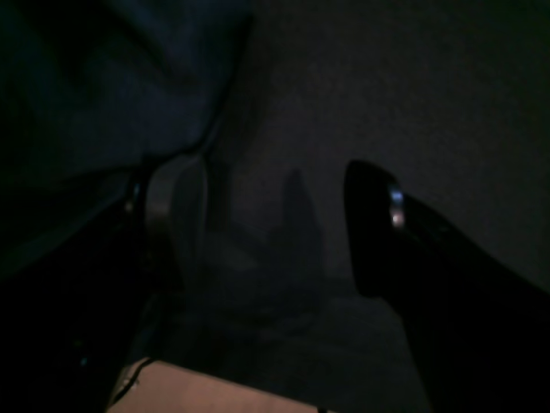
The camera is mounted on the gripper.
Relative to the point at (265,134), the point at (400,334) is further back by 4.1 centimetres.
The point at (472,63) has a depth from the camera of 16.4 centimetres.
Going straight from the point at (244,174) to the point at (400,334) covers 14.7 centimetres.
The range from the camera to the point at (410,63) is 16.2 centimetres.
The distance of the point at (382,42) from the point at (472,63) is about 5.0 centimetres.
